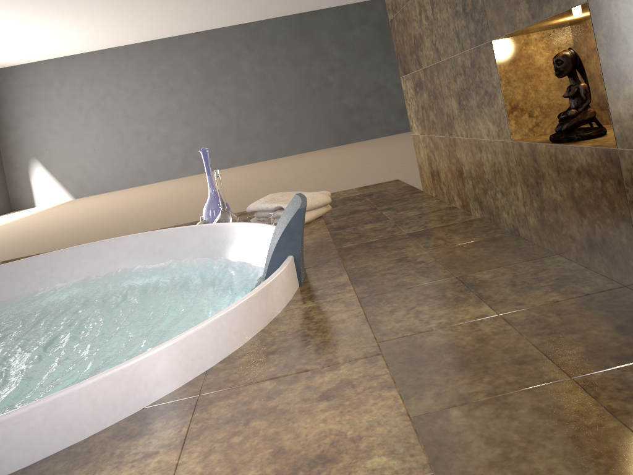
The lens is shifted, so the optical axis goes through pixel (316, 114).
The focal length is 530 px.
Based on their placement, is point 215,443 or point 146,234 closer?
point 215,443

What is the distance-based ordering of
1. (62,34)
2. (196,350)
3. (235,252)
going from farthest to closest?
(62,34) → (235,252) → (196,350)

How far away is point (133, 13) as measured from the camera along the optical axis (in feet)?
24.5

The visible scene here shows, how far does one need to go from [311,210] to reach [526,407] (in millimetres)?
1527

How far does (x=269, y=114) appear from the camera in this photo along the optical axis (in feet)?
31.5

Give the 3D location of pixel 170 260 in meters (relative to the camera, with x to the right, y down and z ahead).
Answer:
(-0.63, 0.63, 2.29)

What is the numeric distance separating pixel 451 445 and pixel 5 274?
210 centimetres

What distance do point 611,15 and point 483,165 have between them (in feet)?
3.49

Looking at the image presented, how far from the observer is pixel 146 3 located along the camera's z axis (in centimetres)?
707

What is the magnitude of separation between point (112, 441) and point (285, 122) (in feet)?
28.8

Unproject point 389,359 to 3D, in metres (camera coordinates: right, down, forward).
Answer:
(0.17, 0.55, 1.21)

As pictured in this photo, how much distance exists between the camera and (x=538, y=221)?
177cm

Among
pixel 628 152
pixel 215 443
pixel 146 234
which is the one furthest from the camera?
pixel 146 234

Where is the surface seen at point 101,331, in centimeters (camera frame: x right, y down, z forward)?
(-61, 62, 152)

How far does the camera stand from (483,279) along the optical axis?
5.20 ft

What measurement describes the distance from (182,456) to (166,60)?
9.19m

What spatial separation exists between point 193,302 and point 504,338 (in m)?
0.91

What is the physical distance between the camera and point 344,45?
31.9 feet

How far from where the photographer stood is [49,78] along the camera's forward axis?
9.38m

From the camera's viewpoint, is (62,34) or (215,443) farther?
(62,34)

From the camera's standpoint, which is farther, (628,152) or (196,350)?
(628,152)

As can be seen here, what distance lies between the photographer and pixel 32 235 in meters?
5.10

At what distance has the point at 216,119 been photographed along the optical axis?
9543 mm
